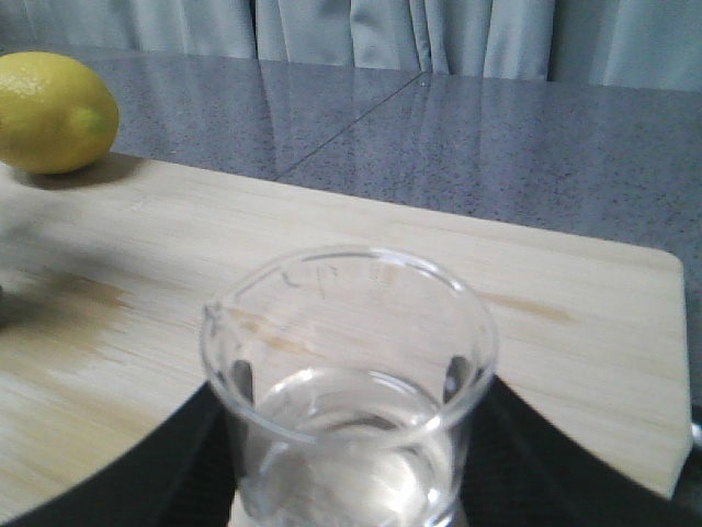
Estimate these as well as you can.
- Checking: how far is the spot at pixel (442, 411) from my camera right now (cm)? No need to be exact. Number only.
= 8
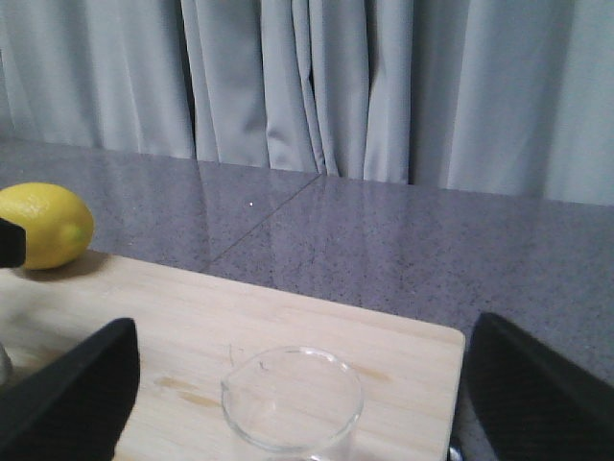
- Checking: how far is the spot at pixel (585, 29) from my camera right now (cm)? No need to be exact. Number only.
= 49
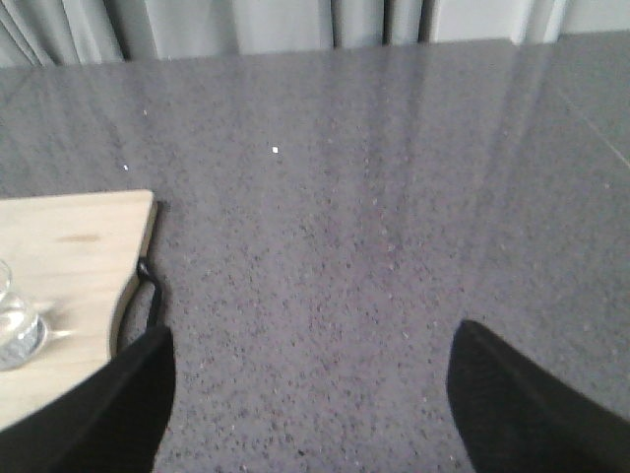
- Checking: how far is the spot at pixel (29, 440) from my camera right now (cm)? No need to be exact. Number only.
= 7
